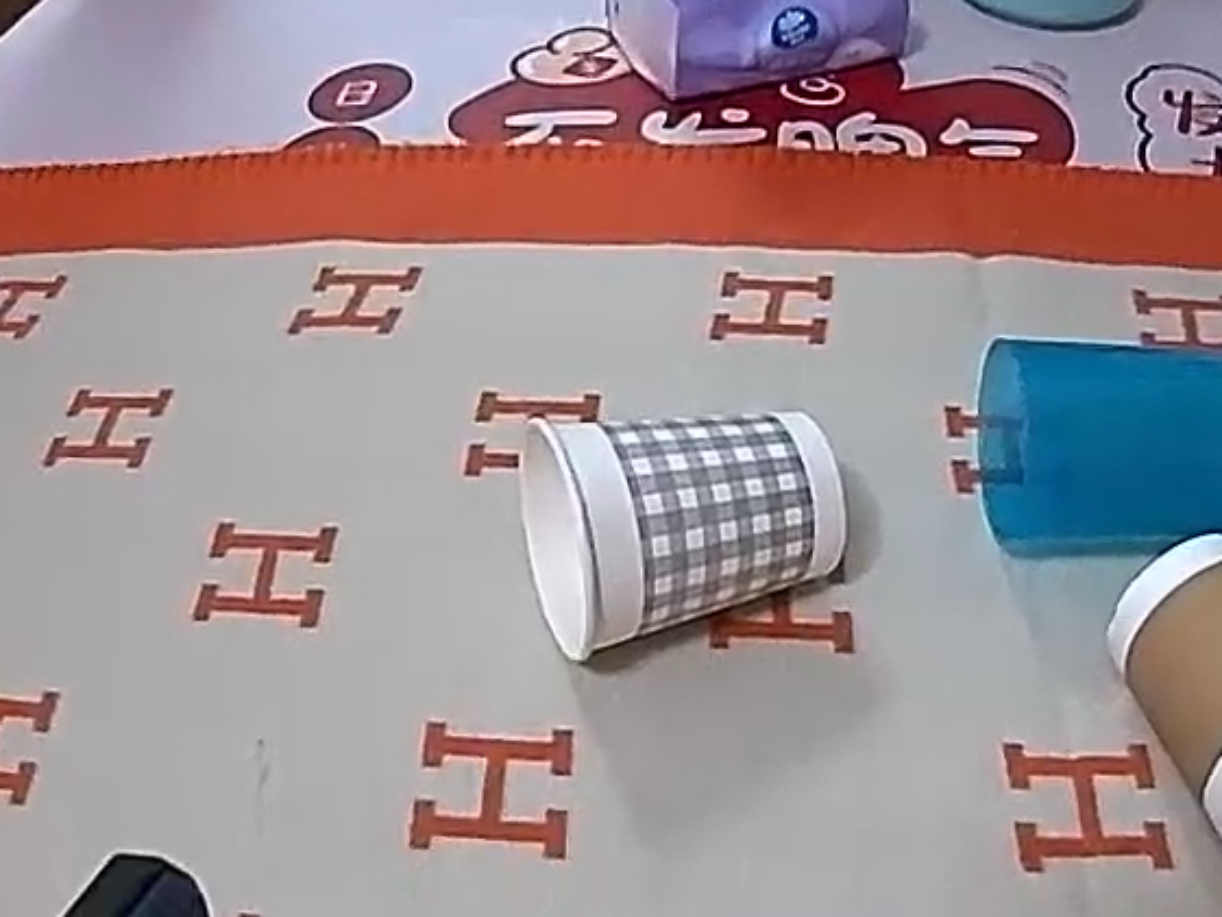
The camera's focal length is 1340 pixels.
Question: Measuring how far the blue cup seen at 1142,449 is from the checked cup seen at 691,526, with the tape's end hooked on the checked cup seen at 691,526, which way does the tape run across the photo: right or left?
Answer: right

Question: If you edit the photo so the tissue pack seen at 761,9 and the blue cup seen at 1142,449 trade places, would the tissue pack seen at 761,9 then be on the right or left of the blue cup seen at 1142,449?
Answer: right

